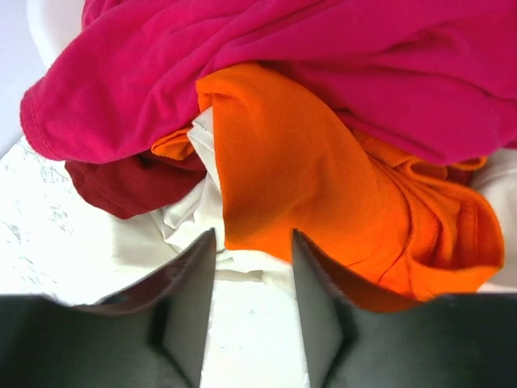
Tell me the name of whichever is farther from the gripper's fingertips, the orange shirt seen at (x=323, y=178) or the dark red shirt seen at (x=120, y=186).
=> the dark red shirt
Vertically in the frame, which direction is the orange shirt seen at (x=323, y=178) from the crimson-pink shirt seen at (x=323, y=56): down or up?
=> down
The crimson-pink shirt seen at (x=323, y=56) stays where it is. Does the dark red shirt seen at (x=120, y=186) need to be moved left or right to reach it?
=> right
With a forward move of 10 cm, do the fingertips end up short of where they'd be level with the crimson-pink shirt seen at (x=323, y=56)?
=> no
